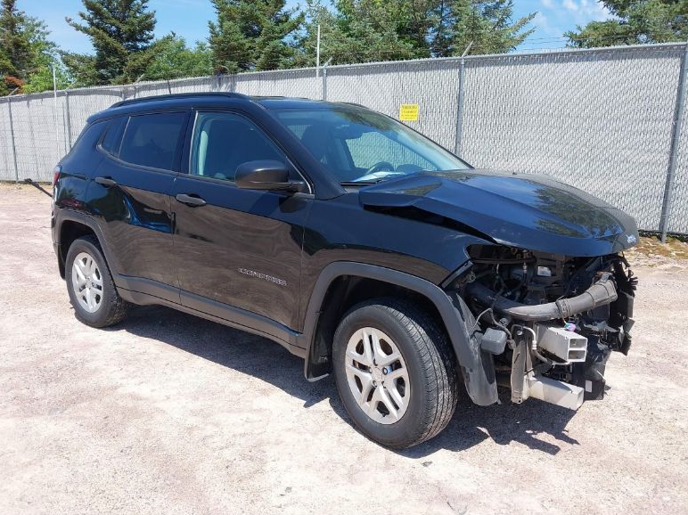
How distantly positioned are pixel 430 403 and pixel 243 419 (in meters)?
1.25

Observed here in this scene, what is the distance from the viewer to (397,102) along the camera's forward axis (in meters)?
10.9

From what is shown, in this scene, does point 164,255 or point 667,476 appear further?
point 164,255

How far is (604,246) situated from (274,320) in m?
1.94

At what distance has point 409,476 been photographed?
9.98 ft

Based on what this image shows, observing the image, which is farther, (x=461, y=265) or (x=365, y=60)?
(x=365, y=60)

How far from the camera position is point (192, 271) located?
13.8 ft

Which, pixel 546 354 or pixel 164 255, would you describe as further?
pixel 164 255

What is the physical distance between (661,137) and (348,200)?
693cm

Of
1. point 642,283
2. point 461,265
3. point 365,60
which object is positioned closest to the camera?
point 461,265

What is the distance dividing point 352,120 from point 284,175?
1.07m

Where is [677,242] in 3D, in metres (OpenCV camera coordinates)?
(4.77, -0.21, 8.53)

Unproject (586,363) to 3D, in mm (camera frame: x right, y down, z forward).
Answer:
(1275, 559, 3143)

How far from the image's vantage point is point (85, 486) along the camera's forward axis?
2949 millimetres

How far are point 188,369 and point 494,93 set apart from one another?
23.8 ft

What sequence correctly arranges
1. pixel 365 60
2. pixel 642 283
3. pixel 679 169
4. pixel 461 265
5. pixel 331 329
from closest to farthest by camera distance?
pixel 461 265 → pixel 331 329 → pixel 642 283 → pixel 679 169 → pixel 365 60

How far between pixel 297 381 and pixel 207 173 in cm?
158

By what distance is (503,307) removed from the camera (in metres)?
2.89

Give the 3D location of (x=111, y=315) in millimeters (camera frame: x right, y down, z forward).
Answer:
(-1961, 492, 5072)

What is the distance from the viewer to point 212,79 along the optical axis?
46.5ft

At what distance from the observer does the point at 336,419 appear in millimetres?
3642

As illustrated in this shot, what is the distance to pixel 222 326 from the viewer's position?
535 cm

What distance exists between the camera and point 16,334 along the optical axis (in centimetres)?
510
